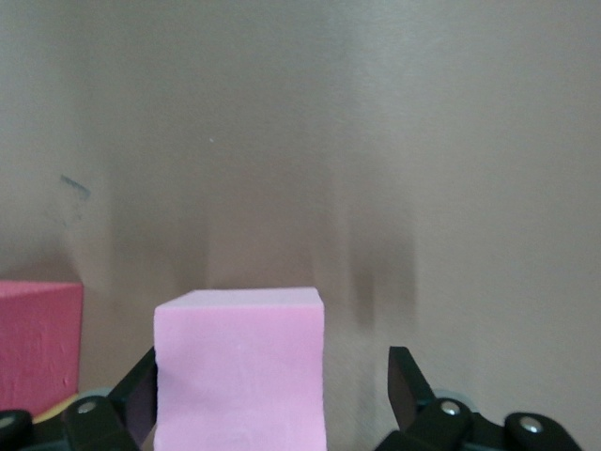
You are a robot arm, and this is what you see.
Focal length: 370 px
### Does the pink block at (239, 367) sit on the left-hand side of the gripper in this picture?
yes

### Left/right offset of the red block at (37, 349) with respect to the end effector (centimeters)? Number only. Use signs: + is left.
11.3

